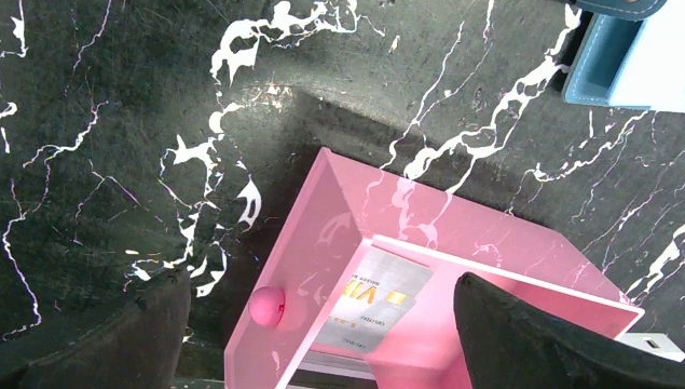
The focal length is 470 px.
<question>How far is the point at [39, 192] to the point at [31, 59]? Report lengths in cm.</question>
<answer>Roughly 6.0 cm.</answer>
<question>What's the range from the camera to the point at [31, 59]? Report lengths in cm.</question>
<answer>Roughly 17.6 cm.</answer>
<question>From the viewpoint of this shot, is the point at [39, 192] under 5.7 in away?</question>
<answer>No.</answer>
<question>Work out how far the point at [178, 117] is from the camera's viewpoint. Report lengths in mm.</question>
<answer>Roughly 201 mm.</answer>
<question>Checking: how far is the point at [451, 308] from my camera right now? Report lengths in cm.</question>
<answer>Roughly 30.1 cm.</answer>
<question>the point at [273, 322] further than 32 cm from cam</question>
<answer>No.</answer>
